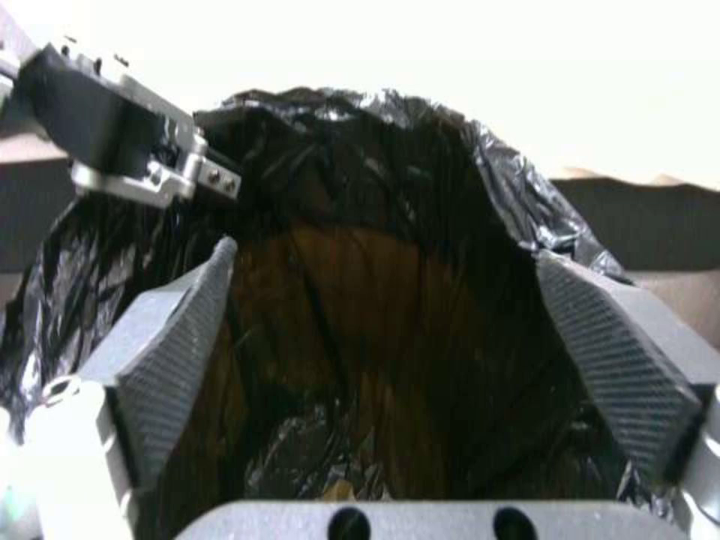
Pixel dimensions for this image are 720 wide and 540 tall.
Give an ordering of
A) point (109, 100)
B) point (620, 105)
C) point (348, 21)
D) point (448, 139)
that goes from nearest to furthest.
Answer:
1. point (109, 100)
2. point (448, 139)
3. point (348, 21)
4. point (620, 105)

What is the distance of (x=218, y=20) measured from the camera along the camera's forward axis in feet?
1.301

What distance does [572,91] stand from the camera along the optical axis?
1.680ft

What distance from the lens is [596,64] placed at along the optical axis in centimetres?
49.9

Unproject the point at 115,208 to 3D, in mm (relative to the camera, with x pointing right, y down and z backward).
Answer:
(-113, -22, -169)

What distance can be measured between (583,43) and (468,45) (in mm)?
171

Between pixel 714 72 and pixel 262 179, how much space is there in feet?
2.418

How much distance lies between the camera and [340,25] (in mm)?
426

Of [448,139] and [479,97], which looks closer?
[448,139]

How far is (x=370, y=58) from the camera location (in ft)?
1.422

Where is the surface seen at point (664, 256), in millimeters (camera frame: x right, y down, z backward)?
(563, -20, -664)

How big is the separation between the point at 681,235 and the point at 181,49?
2.754ft

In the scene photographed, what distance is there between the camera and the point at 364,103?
19.4 cm

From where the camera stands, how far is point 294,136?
7.95 inches

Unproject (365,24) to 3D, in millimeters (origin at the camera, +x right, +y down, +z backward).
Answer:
(8, -219, -431)

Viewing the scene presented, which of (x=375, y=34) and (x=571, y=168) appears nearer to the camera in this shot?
(x=375, y=34)

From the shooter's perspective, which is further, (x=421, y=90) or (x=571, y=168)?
(x=571, y=168)

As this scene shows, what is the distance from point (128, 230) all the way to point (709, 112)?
82.7 centimetres

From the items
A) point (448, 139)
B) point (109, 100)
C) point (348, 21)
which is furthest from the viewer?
point (348, 21)

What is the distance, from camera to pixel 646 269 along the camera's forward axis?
66.2 cm

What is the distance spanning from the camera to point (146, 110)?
0.493ft

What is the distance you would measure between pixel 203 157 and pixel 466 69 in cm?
37.4

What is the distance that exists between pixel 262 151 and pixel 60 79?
93 mm
